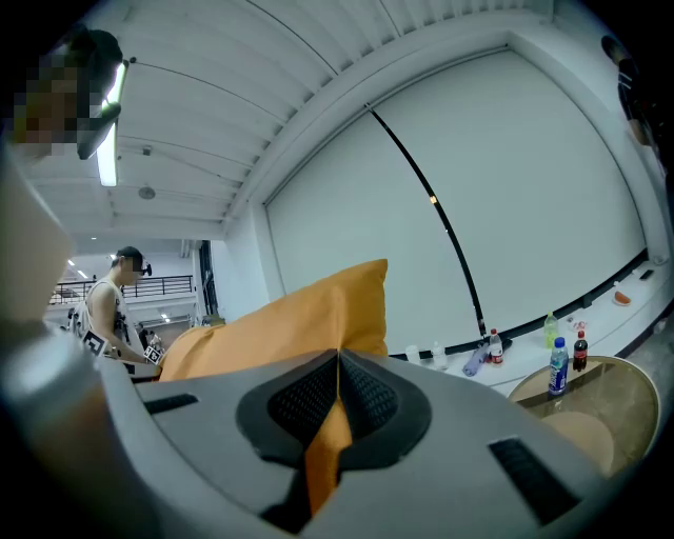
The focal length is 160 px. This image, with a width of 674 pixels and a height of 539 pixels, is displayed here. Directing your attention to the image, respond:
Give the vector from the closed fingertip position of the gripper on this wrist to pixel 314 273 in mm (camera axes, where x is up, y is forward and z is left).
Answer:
(36, 1403, 244)

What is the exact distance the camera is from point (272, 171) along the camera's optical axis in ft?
5.17

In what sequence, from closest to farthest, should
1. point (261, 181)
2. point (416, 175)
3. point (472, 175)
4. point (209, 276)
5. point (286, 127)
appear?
point (472, 175) → point (416, 175) → point (286, 127) → point (261, 181) → point (209, 276)

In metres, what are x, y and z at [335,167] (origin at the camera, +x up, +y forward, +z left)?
(0.958, 1.308, 0.046)

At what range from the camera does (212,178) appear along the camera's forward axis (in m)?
1.52

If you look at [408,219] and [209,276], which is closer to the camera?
[408,219]

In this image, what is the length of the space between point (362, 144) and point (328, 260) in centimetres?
106.9

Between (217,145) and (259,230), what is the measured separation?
1105 mm

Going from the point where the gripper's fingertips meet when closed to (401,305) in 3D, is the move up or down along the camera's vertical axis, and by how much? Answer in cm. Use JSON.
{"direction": "down", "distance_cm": 18.8}

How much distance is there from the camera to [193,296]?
4.56m

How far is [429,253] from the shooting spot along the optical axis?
0.93m

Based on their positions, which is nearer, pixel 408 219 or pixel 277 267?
pixel 408 219

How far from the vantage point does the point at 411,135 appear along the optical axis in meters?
0.90

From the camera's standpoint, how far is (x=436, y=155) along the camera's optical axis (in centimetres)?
83.1

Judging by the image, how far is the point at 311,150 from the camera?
143.0cm

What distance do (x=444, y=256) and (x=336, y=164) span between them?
1.20 metres

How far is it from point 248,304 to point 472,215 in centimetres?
251.5

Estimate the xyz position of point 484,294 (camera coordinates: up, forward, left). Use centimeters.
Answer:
(-13.6, 74.5, -86.2)

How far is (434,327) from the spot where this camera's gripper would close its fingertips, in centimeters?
108.5

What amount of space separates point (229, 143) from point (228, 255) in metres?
1.74

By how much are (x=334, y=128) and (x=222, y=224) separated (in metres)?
2.40

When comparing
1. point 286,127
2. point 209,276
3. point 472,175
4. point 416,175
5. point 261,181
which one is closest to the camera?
point 472,175

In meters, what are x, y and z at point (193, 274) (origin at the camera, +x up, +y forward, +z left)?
(-0.098, 4.455, 5.259)

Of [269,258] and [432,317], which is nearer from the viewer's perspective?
[432,317]

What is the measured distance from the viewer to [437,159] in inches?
32.79

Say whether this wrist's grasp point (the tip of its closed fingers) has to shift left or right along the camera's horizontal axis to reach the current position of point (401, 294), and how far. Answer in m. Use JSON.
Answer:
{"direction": "right", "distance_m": 0.433}

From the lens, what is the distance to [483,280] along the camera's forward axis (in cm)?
74.8
